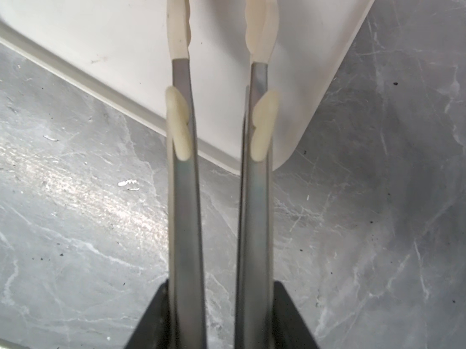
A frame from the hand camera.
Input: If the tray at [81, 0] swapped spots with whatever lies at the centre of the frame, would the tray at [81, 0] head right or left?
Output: Right
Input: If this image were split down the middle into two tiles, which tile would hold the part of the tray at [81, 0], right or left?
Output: Left
